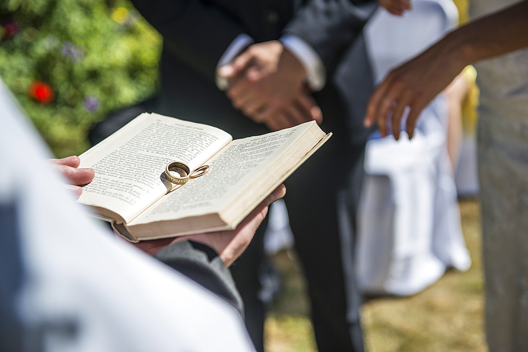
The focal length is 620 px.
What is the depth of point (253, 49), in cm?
84.7
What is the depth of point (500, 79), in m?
0.761
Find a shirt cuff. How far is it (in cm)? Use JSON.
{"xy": [307, 60], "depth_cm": 84.5}
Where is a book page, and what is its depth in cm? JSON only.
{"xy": [223, 176], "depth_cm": 52.2}
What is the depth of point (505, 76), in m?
0.750
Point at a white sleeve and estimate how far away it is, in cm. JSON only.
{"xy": [232, 55], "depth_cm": 86.1}
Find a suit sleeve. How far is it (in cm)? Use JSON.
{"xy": [203, 269], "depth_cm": 47.9}
